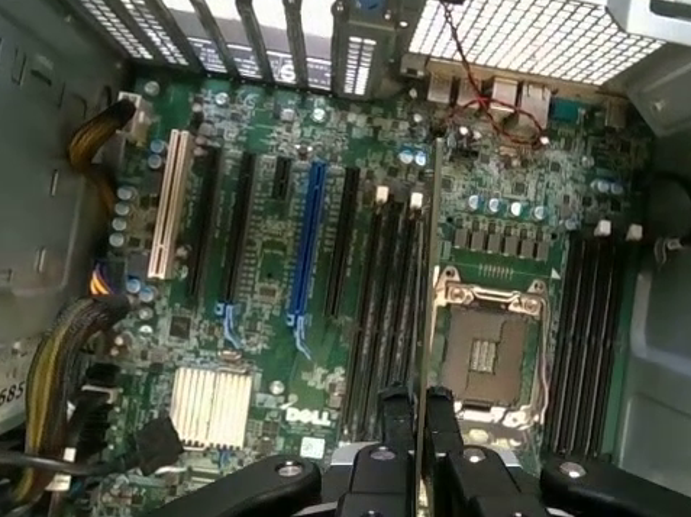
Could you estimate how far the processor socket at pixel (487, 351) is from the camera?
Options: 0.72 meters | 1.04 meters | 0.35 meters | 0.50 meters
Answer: 0.35 meters
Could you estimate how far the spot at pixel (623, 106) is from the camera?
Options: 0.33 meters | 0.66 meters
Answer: 0.33 meters
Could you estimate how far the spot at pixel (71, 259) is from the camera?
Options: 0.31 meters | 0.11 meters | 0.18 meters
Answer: 0.31 meters
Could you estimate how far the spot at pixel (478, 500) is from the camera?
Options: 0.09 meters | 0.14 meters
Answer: 0.09 meters
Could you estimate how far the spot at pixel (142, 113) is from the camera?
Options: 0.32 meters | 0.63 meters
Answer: 0.32 meters
